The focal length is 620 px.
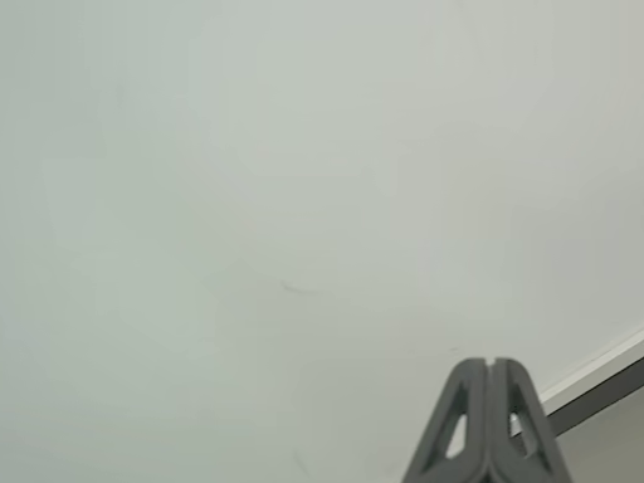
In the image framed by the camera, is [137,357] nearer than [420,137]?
No

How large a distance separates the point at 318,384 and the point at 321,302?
0.377 feet

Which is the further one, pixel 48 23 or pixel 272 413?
pixel 272 413

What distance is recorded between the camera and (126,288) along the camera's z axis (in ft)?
2.40

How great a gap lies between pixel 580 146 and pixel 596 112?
35 mm

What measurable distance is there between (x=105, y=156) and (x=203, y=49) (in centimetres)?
14.3

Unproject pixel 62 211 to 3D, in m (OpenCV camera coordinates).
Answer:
(-0.243, -0.024, 0.699)

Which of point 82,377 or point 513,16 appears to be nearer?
point 513,16

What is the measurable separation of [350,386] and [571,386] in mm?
272

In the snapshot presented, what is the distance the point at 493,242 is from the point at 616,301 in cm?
16.4

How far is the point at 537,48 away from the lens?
21.93 inches

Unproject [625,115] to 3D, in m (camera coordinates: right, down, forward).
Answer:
(0.283, -0.125, 0.565)

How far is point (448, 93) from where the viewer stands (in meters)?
0.59

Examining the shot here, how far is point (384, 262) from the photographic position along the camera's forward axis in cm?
67.2

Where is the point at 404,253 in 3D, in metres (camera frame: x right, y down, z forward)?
(0.084, 0.011, 0.665)

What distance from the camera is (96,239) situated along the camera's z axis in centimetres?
70.8

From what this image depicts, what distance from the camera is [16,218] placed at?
27.96 inches

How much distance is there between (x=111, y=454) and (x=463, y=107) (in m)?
0.61

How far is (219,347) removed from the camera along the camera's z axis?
749 mm

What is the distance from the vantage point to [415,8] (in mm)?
563

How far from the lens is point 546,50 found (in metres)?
0.56
